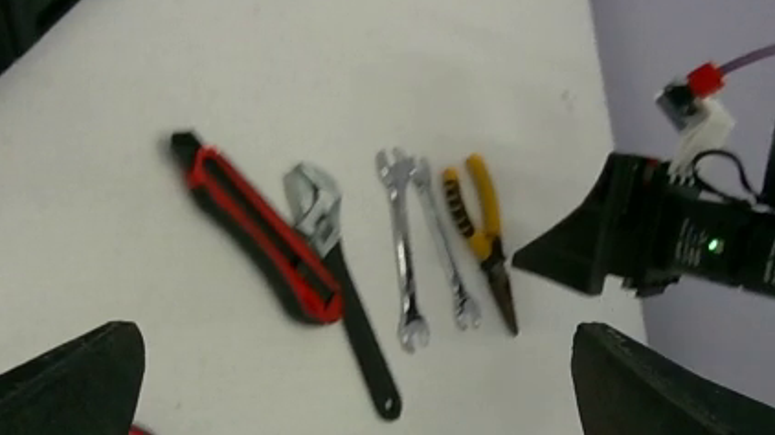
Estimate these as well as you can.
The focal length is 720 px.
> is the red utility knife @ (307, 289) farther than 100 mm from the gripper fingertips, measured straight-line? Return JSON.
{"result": true}
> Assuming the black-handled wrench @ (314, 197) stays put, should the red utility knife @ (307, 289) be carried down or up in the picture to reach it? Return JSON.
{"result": "up"}
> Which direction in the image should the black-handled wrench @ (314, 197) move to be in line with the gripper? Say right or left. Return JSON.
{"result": "right"}
